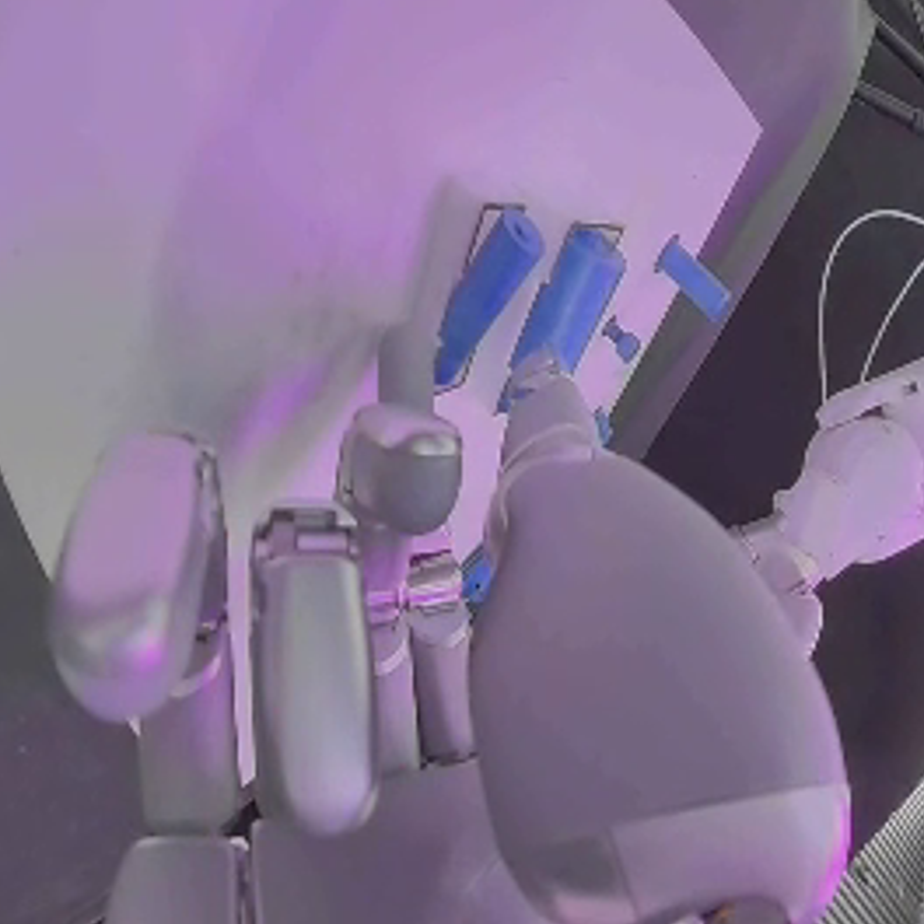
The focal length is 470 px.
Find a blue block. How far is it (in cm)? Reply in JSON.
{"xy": [579, 292], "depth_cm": 15.2}
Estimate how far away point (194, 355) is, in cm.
8.9
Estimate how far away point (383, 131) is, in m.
0.092
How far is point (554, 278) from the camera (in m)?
0.153
